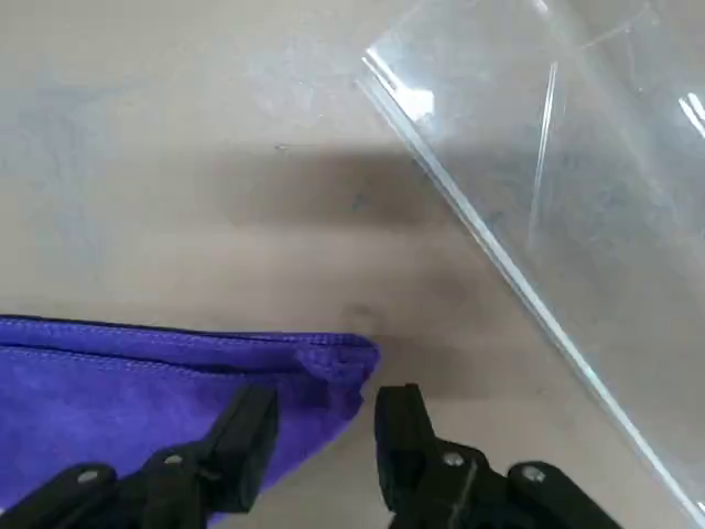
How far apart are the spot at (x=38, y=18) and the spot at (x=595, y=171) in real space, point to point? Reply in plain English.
In the real scene, the spot at (x=38, y=18) and the spot at (x=595, y=171) are separated by 223 millimetres, point to point.
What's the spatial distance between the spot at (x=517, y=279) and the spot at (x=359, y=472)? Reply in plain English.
The distance separating the spot at (x=517, y=279) and the spot at (x=359, y=472) is roughly 123 millimetres.
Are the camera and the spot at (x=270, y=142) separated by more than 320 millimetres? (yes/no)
no
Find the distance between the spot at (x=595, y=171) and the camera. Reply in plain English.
The camera sees the spot at (x=595, y=171) at a depth of 171 millimetres.
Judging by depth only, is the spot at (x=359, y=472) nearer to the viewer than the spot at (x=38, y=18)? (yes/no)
no
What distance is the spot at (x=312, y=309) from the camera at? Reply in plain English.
The estimated depth of the spot at (x=312, y=309) from the camera is 190 millimetres.
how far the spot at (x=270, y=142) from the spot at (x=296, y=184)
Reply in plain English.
Measured point to point, the spot at (x=270, y=142) and the spot at (x=296, y=184) are 19 millimetres apart.
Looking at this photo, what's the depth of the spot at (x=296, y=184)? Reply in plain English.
From where the picture was taken, the spot at (x=296, y=184) is about 175 millimetres away.
